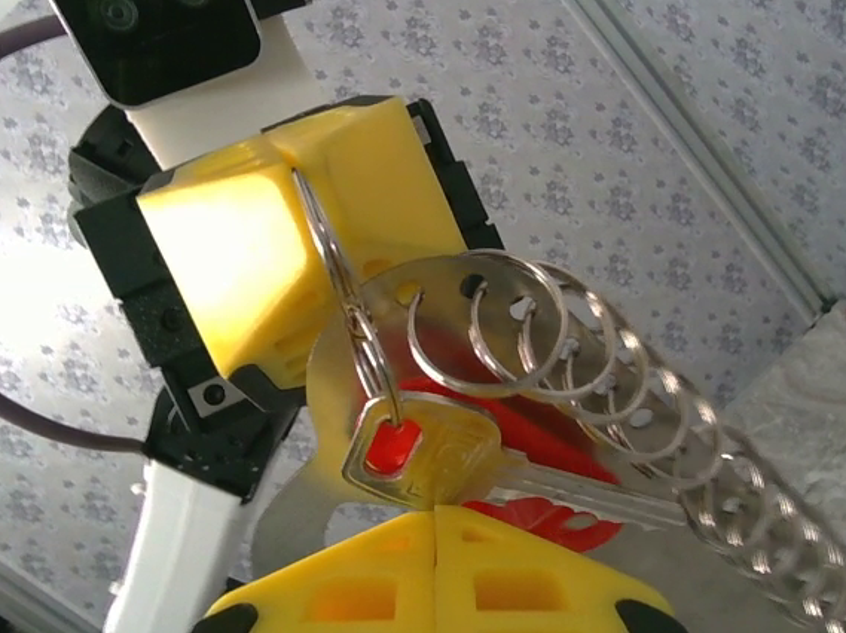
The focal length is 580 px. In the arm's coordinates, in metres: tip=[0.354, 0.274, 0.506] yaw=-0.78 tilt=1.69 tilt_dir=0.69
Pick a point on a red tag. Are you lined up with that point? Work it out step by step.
Red tag: at (393, 443)
Going straight down, the gripper lands at: (433, 538)
Error right in the picture ≈ 0.006 m, after correcting for the viewing angle (in raw pixels, the point is left of the landing spot)
Error up in the picture ≈ -0.001 m
Picture right, in the arm's axes = (cos(yaw), sin(yaw)) = (cos(-0.78), sin(-0.78)) = (0.711, -0.703)
Picture up, in the arm's axes = (-sin(yaw), cos(yaw)) = (0.703, 0.711)
Move = error right × picture right + error up × picture up = 0.006 × (0.711, -0.703) + (-0.001) × (0.703, 0.711) = (0.004, -0.005) m
Target = tip + move = (0.354, 0.274) + (0.004, -0.005) = (0.358, 0.269) m
Distance to move = √(0.004² + (-0.005)²) = 0.006 m
Lined up (within 0.02 m)? 0.006 < 0.02, so yes
